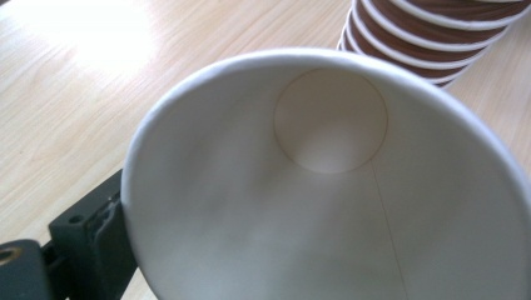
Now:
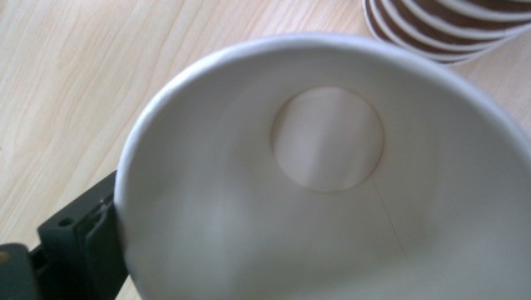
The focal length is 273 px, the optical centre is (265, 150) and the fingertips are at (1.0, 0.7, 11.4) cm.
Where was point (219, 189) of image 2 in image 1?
[224, 181]
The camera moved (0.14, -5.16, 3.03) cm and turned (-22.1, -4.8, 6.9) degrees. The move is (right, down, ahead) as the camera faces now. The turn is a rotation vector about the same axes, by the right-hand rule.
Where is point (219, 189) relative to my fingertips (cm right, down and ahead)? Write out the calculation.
Match in image 1: (224, 181)
Lens distortion: small
Corrected for the turn = (224, 181) rotated by (22.1, 4.8, -6.9) degrees = (244, 78)
Disparity in y = 78 - 189 = -111 px
Pixels from centre = 78 - 150 = -72 px
Depth = (focal length * move down - pixels from centre * move ahead) / disparity = (273 * (-5.16) - (-72) * 3.03) / (-111) = (-1408.68 - (-218.16)) / (-111) = -1190.52 / (-111) = 10.7 cm
Right of the camera = (x - centre x) * depth / focal length = (219 - 265) * 10.7 / 273 = -1.8 cm
Down from the camera = (y - centre y) * depth / focal length = (189 - 150) * 10.7 / 273 = 1.5 cm
Offset = (right, down, depth) - fingertips = (-1.8, 1.5, 10.7) - (1.0, 0.7, 11.4) = (-2.8, 0.8, -0.7) cm
If I closed now, would that point be between the fingertips? maybe
